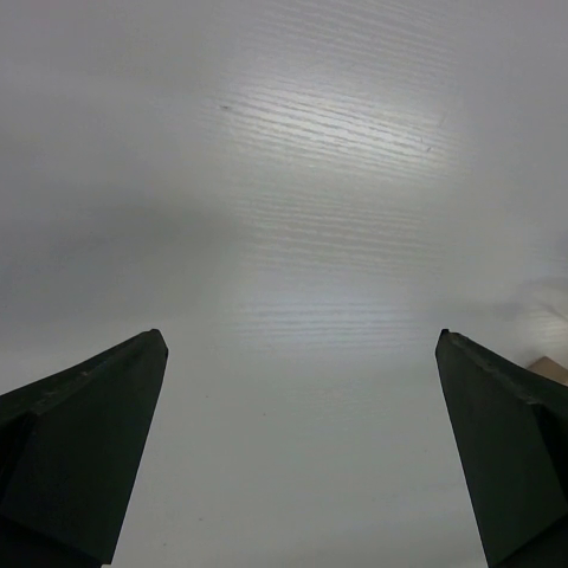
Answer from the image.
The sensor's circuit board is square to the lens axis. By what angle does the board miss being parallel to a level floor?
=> 28°
